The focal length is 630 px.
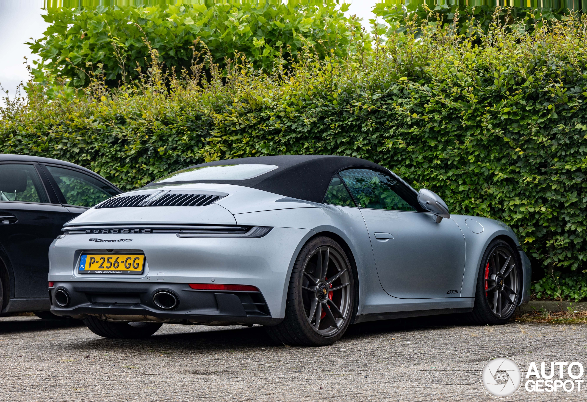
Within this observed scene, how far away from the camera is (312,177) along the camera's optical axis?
465 cm

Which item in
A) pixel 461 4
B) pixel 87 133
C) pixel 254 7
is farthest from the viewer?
pixel 254 7

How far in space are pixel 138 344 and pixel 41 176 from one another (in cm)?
211

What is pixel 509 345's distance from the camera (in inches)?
170

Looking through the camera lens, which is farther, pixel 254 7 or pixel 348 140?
pixel 254 7

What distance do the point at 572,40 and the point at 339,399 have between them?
193 inches

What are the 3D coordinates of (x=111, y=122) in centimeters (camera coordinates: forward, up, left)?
(926, 115, 266)

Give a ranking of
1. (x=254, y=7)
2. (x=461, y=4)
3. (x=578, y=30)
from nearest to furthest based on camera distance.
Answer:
1. (x=578, y=30)
2. (x=461, y=4)
3. (x=254, y=7)

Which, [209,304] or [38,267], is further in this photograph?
[38,267]

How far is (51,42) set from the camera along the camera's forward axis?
16.1 m

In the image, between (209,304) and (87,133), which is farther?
(87,133)

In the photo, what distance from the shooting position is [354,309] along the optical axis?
4.51 metres

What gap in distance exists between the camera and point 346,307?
444 centimetres

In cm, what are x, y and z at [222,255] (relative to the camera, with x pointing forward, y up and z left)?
(380, -33, 42)

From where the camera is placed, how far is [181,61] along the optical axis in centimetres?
1596

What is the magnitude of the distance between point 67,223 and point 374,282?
222 centimetres

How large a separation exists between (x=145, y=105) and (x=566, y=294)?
5.98 metres

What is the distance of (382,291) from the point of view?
4.71 metres

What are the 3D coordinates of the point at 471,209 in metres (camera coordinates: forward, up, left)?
(6.73, -0.09, -1.89)

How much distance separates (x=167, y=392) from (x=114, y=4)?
1491 cm

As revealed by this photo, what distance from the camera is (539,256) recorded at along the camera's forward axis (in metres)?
6.54

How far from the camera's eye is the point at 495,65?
254 inches

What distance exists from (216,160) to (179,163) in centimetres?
91
